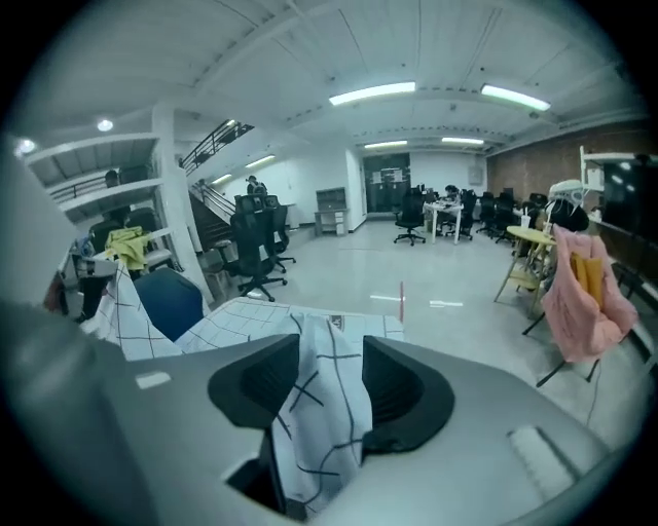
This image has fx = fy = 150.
estimated depth of pixel 435,199	3.00 m
pixel 344,144 depth (from camera)	3.44 m
true distance pixel 239,282 to pixel 435,199	4.16 m
farther of pixel 464,243 and pixel 378,325	Pixel 464,243
pixel 289,124 depth value	2.59 m
